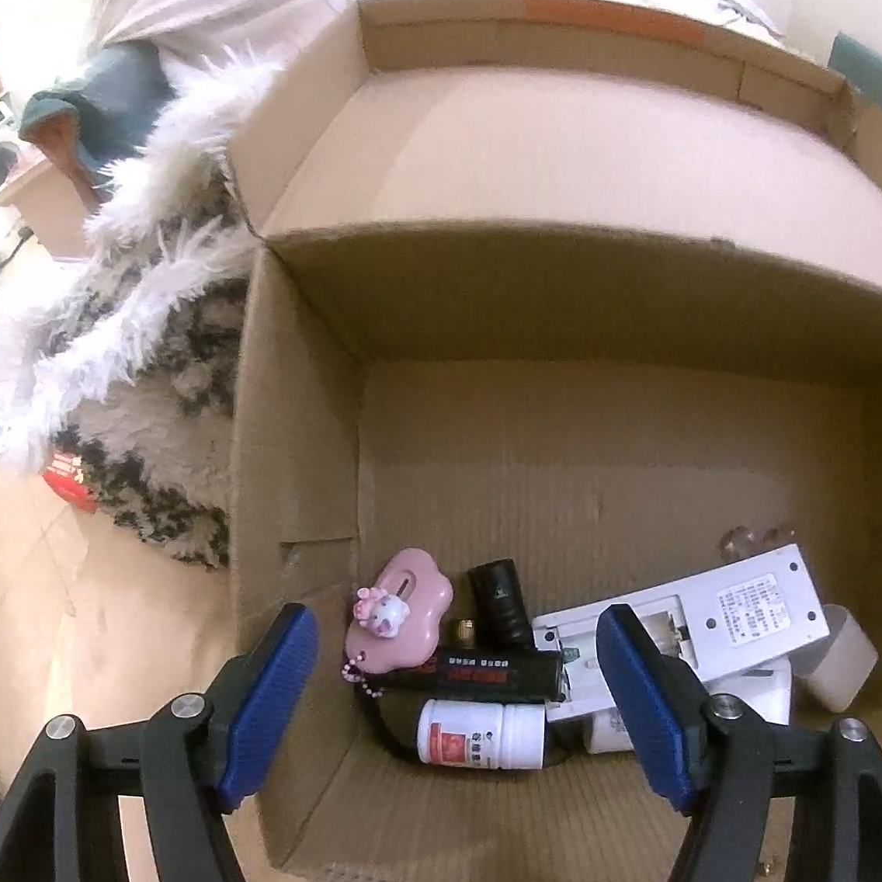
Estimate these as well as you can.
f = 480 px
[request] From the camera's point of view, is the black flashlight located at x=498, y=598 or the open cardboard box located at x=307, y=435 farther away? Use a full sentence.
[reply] Between the black flashlight located at x=498, y=598 and the open cardboard box located at x=307, y=435, the one that lies farther from the camera is the black flashlight.
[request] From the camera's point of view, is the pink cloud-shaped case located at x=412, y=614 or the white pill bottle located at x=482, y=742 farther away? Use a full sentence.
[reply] Between the pink cloud-shaped case located at x=412, y=614 and the white pill bottle located at x=482, y=742, the one that lies farther from the camera is the pink cloud-shaped case.
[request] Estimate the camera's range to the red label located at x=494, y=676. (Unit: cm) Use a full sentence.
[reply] Along the camera's viewing axis, the red label located at x=494, y=676 is 16.8 cm out.
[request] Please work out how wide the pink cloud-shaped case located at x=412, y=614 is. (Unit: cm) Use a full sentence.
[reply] The true width of the pink cloud-shaped case located at x=412, y=614 is 3.3 cm.
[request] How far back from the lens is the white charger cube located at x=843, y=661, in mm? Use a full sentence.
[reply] Looking through the camera, the white charger cube located at x=843, y=661 is about 161 mm away.
